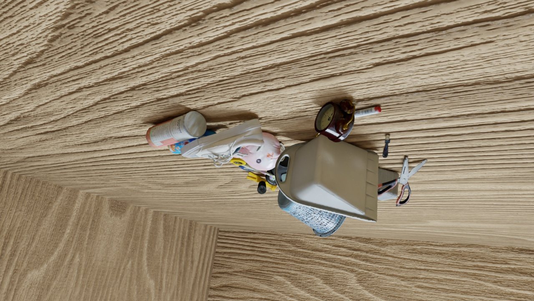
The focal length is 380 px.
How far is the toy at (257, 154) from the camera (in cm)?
111.0
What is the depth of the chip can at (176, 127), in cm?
107.6
